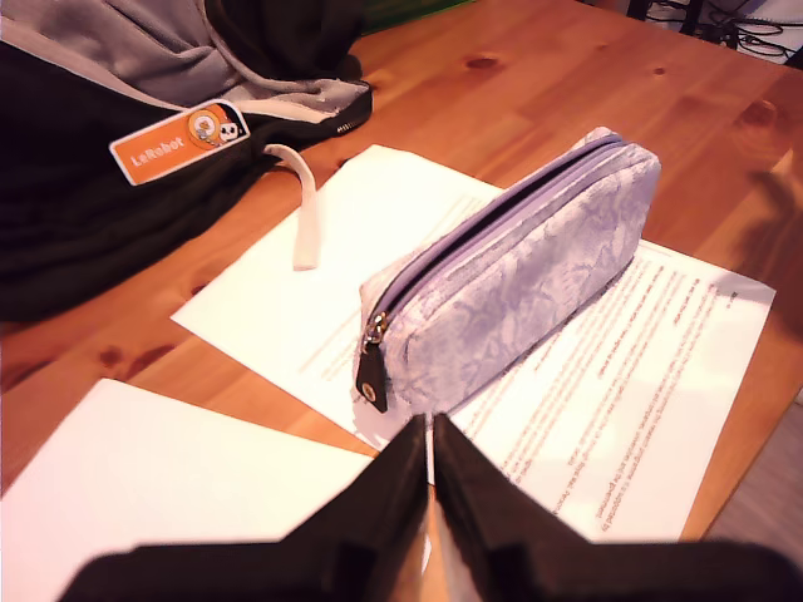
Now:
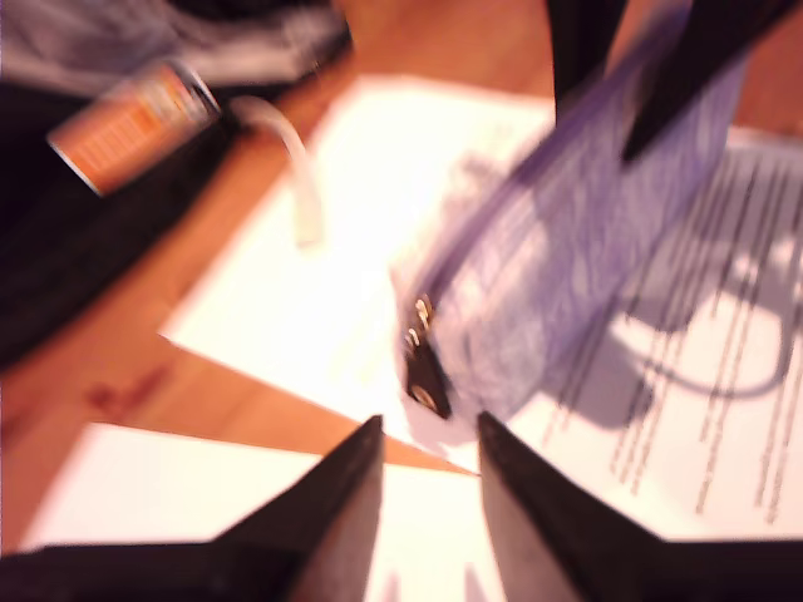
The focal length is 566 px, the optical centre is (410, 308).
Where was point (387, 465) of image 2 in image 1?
[333, 448]
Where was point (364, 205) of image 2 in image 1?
[355, 246]
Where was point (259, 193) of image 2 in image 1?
[272, 221]
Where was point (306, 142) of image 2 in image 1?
[320, 187]
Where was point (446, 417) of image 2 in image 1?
[382, 412]
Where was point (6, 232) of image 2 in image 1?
[58, 213]
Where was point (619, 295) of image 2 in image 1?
[534, 350]
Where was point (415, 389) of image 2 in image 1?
[364, 386]
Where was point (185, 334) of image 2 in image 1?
[192, 320]
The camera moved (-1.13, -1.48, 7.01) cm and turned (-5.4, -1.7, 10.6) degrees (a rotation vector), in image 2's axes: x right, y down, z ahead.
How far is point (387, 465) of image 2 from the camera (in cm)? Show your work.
Match in image 1: (333, 448)
Lens distortion: small
Without the rotation = (333, 448) rotated by (5.4, 1.7, -10.6) degrees = (373, 402)
Shift in y = 402 - 465 = -63 px
Pixels from centre = 402 - 308 = 94 px
Depth = (focal length * move down - pixels from centre * move ahead) / shift = (566 * (-1.48) - 94 * 7.01) / (-63) = (-837.68 - 658.94) / (-63) = -1496.62 / (-63) = 23.8 cm
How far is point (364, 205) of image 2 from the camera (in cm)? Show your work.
Match in image 1: (355, 246)
Lens distortion: small
Without the rotation = (355, 246) rotated by (5.4, 1.7, -10.6) degrees = (356, 202)
Shift in x = 356 - 364 = -8 px, too small to triangulate
Depth by eye: about 31.2 cm
